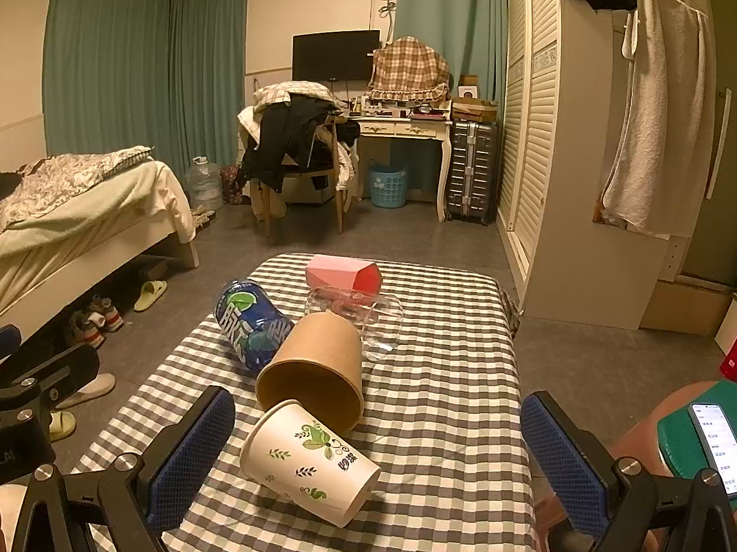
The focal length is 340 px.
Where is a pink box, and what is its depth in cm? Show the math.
Position in the image: (343, 274)
Edge pixels: (305, 269), (382, 280)
Apparent span = sqrt((382 - 305)**2 + (280 - 269)**2) = 78 px
Physical span ~ 10.6 cm
Distance = focal length * physical span / apparent span = 340 * 10.6 / 78 = 46.2 cm
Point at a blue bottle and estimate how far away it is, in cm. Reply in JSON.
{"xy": [252, 324], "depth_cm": 31.0}
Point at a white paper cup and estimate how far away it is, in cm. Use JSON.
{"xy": [310, 461], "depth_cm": 19.4}
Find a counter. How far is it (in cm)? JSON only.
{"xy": [435, 474], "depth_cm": 23.7}
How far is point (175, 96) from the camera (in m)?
2.655
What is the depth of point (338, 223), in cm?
202.1
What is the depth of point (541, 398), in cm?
9.5
